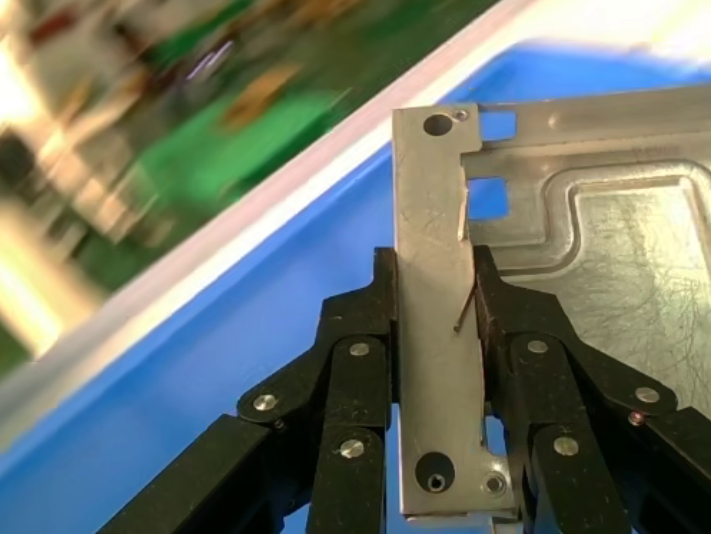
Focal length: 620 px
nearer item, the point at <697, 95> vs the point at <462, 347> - The point at <462, 347>.
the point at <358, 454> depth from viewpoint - 3.6 in.
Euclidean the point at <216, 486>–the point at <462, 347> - 2.8 in.
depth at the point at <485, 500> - 5.0 in.
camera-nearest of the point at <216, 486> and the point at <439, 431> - The point at <216, 486>.
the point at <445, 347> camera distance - 5.7 in.
